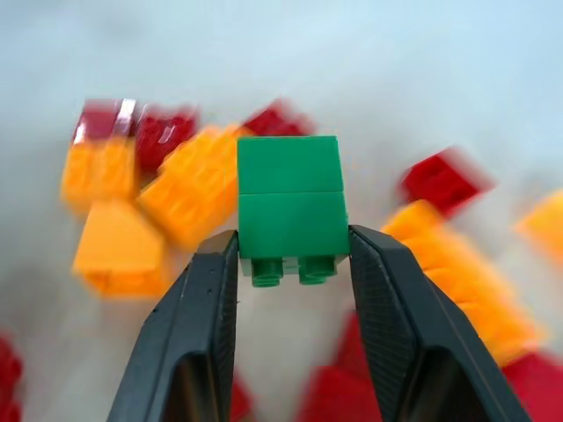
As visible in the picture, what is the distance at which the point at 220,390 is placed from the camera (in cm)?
6.4

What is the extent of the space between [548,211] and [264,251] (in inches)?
6.62

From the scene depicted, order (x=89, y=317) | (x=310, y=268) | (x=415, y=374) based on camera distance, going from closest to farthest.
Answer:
(x=415, y=374)
(x=310, y=268)
(x=89, y=317)

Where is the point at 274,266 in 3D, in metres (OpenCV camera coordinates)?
(-0.001, 0.016, 0.098)

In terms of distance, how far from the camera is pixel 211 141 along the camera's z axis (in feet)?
0.540

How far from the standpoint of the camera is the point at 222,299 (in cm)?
6.7

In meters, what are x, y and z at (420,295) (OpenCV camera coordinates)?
(0.027, 0.016, 0.066)

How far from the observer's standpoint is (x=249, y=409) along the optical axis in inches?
4.81

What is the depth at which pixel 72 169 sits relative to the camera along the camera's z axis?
0.157 metres

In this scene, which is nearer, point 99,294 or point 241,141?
point 241,141

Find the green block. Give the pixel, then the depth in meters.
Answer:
[292, 206], 0.099 meters

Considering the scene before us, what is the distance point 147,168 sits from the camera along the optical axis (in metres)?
0.172

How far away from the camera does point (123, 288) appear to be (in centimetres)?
14.1

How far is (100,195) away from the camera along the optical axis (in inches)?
6.04

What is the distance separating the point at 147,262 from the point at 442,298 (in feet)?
0.331

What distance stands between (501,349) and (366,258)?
0.081 m

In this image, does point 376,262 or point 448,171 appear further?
point 448,171

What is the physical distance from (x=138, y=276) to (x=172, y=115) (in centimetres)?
9.4
